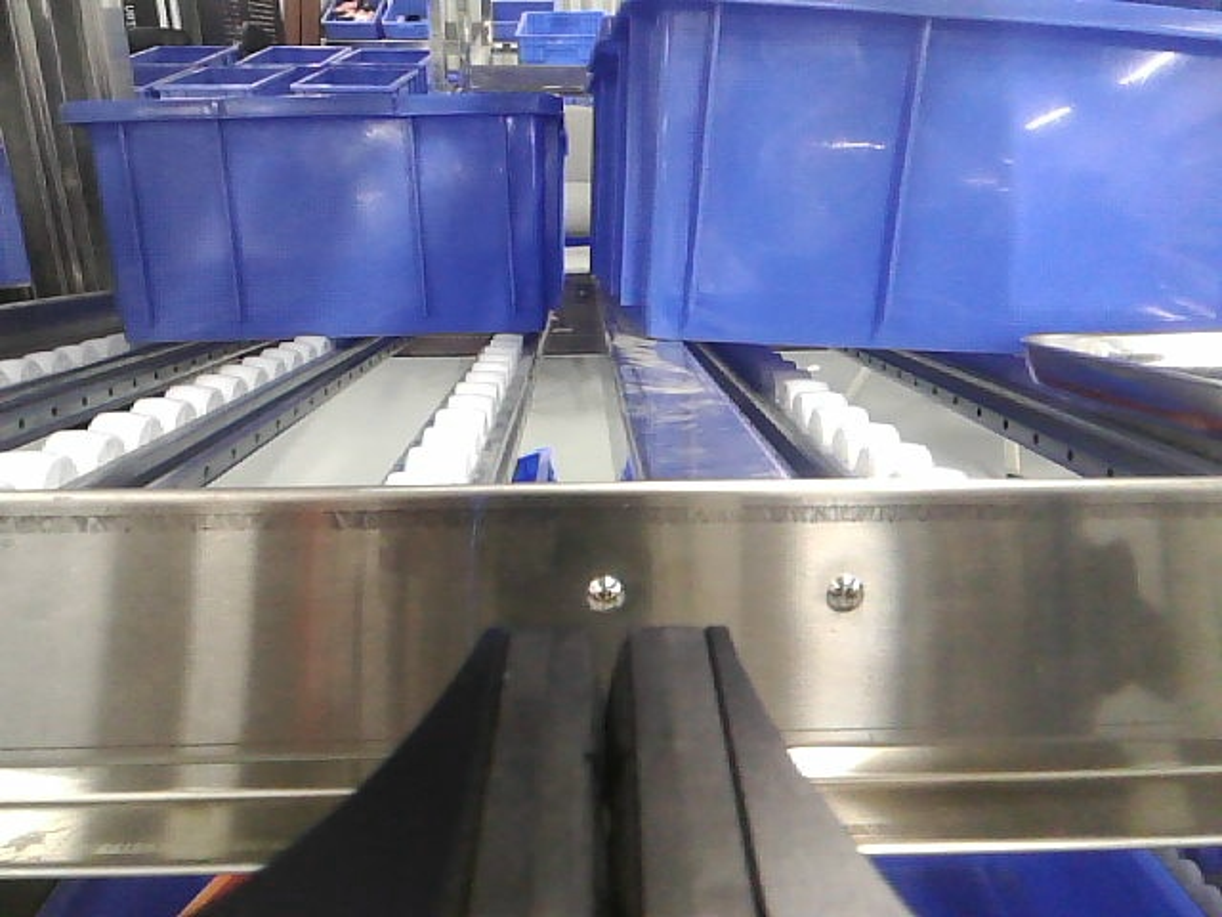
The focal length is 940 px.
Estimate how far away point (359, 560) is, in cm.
22.1
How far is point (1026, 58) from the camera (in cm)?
44.7
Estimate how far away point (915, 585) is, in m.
0.23
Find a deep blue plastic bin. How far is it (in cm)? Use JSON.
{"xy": [363, 211], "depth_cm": 69.3}
